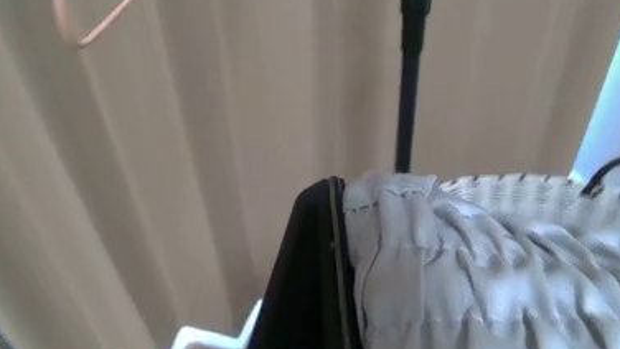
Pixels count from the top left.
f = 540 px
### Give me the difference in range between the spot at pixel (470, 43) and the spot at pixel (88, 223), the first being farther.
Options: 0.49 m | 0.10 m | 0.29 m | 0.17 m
0.17 m

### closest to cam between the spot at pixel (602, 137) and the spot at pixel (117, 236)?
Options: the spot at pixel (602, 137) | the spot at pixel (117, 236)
the spot at pixel (117, 236)

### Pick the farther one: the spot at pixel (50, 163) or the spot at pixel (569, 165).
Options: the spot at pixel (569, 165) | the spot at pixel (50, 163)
the spot at pixel (569, 165)

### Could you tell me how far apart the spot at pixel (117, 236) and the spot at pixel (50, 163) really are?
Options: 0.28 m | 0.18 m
0.18 m

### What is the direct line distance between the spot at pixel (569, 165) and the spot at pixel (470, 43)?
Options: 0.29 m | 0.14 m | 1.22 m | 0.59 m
0.59 m

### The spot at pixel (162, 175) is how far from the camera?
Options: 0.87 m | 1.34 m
0.87 m

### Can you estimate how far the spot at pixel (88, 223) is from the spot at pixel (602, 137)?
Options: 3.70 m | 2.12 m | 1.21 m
1.21 m

